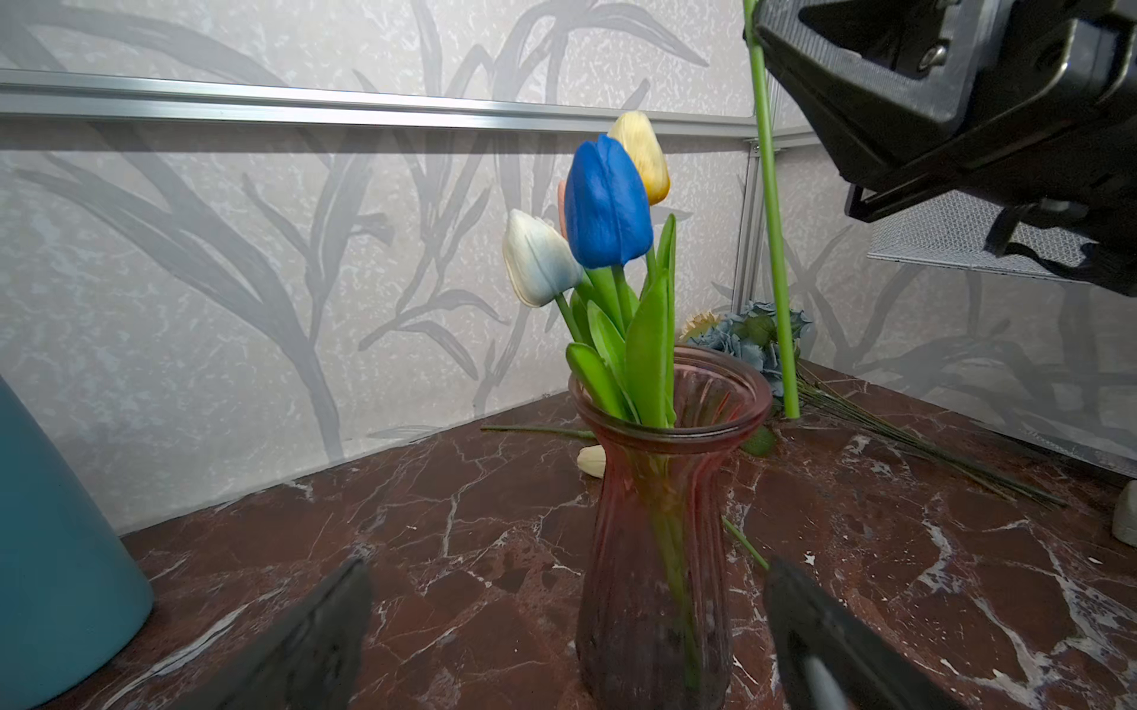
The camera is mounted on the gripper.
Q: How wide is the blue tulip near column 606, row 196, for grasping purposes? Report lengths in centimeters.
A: 2.8 centimeters
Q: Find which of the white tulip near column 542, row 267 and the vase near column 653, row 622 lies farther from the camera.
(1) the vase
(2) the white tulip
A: 1
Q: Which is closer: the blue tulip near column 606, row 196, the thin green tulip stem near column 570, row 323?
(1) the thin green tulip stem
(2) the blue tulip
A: 2
